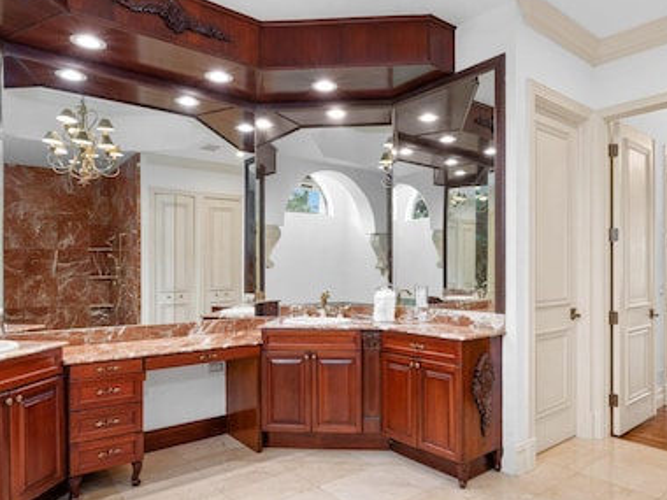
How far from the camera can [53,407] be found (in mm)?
2631

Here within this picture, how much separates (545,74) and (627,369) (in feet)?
7.52

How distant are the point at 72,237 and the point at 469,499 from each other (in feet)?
9.20

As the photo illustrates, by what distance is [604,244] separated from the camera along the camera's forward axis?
3525 mm

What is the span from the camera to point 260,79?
3437 millimetres

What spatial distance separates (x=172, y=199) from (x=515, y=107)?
232cm

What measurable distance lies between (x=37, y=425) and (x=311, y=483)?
4.84ft

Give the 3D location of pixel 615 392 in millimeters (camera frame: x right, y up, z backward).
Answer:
(2105, -1063, -3524)

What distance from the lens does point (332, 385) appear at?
130 inches

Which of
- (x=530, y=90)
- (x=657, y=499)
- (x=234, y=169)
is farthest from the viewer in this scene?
(x=234, y=169)

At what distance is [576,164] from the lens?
11.7 ft

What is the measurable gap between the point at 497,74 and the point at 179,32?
189cm

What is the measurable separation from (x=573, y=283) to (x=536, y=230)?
0.64 m

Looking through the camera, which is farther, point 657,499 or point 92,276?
point 92,276

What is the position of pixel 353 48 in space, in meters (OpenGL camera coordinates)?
(0.14, 1.27, -3.22)

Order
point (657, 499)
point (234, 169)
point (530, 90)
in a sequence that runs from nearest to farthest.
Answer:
point (657, 499) < point (530, 90) < point (234, 169)

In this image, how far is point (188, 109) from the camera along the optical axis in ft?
11.8

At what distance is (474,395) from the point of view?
9.37ft

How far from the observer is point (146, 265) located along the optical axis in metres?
3.40

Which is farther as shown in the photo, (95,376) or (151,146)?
(151,146)

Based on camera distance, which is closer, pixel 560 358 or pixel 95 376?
pixel 95 376

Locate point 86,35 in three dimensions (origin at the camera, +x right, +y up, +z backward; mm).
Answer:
(-1318, 1145, -2851)

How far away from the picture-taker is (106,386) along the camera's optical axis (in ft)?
9.22
